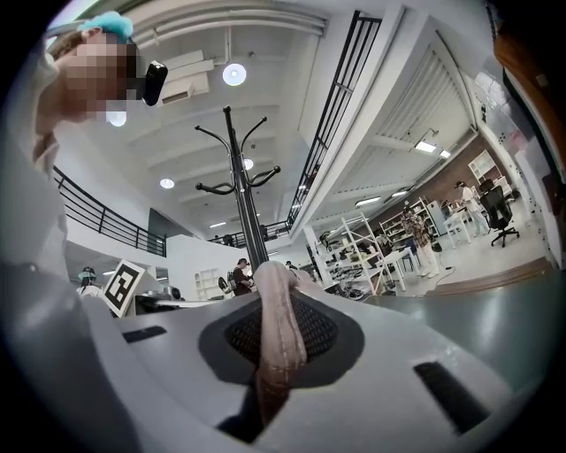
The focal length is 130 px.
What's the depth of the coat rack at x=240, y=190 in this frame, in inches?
roughly 15.5 in
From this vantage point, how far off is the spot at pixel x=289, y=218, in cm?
roughly 679.9 cm
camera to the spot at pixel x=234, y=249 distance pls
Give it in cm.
roughly 542.6 cm
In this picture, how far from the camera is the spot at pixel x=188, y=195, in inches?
roughly 205.7 in
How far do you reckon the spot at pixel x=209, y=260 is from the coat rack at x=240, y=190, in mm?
roughly 5524 mm
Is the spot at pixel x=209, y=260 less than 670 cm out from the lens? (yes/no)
yes
